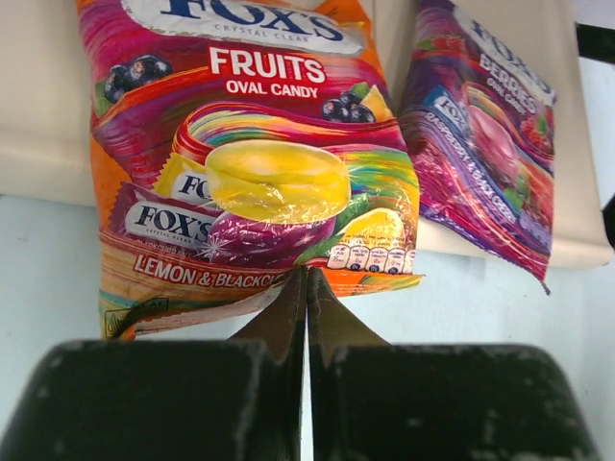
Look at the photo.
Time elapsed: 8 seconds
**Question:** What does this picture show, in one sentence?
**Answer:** A dark gripper is at a bag of Fox's fruit candy, with a second, purple candy bag lying nearby.

**Question:** How far would I have to move to get from the red-orange bag near (250, 173) to point (22, 386) in a straight line? Round it.
**Answer:** 12 cm

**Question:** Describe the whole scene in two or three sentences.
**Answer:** Two colourful bags of Fox's oval candy lie on a beige surface, hanging over its edge above a pale, bluish-white area. The larger one is a red and orange fruits bag, and the one to the right is a purple berries bag. Dark gripper fingers reach in from the bottom of the view, meeting at the lower edge of the fruits bag.

**Question:** At what distance from the camera does the red-orange bag near (250, 173) appear? Round it.
**Answer:** 13 cm

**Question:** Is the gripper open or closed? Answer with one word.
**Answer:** Closed

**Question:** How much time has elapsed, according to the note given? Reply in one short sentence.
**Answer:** 8 seconds have elapsed.

